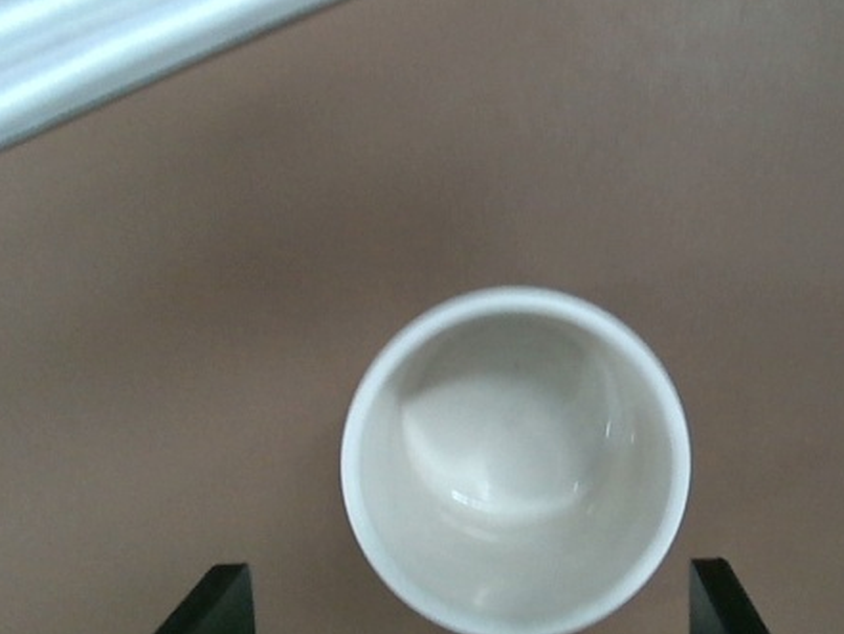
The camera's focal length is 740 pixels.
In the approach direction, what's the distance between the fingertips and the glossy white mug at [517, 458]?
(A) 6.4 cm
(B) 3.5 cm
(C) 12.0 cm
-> (C)
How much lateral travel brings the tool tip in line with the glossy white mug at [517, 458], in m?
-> right: 0.011 m
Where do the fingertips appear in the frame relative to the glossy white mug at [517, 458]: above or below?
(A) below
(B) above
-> (A)
